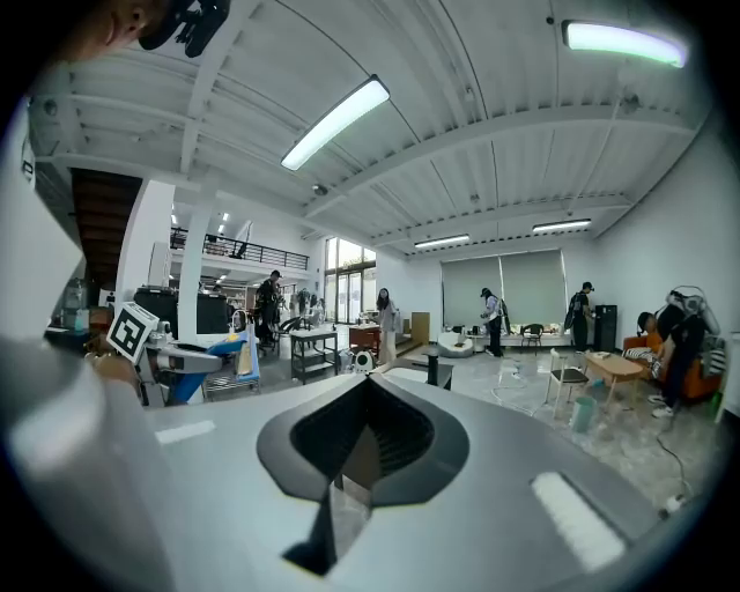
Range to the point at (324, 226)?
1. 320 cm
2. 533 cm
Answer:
1. 320 cm
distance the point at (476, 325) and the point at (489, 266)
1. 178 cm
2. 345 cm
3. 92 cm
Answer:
1. 178 cm
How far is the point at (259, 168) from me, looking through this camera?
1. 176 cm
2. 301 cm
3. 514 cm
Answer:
1. 176 cm
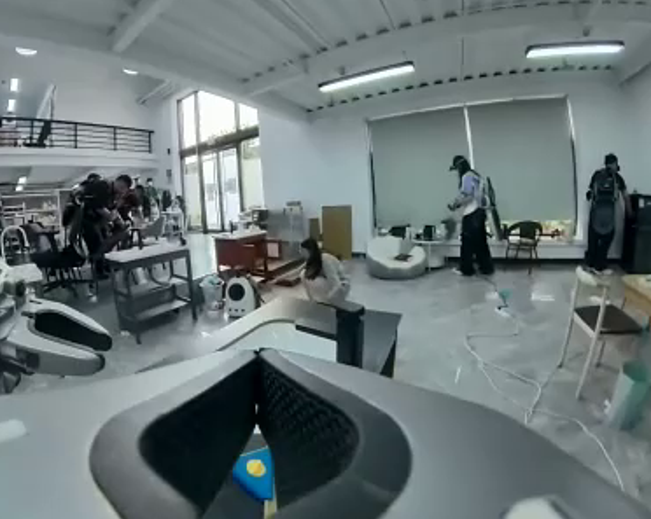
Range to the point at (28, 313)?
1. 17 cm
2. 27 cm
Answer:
1. 17 cm
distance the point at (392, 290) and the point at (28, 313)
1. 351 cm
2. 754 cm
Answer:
1. 351 cm
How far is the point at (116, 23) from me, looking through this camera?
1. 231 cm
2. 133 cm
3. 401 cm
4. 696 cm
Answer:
2. 133 cm
